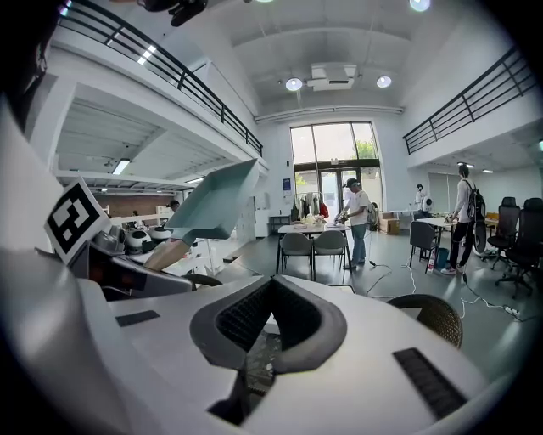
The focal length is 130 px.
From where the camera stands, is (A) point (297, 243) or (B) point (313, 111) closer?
(A) point (297, 243)

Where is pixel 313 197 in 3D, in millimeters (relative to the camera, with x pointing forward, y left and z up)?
(4447, -1418, 580)

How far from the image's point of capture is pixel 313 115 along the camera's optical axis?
4.336 meters

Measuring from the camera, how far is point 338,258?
2394 millimetres

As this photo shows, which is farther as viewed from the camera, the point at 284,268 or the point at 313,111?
the point at 313,111

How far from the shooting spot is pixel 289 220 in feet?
15.898

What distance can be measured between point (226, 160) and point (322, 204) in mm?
3496

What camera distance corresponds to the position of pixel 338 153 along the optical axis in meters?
4.434

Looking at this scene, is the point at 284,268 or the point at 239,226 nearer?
the point at 284,268

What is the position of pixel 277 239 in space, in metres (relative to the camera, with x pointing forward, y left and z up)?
(4.455, -0.118, -0.888)

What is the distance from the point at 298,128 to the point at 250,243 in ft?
16.190

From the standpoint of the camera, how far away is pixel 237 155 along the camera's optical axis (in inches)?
113.98

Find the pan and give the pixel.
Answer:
(216, 205)

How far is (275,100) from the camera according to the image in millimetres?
4506

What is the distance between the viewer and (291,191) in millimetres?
4842

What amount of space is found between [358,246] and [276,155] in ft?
14.319

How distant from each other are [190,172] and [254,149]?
245.0 centimetres

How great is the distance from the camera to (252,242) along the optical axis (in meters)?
4.321
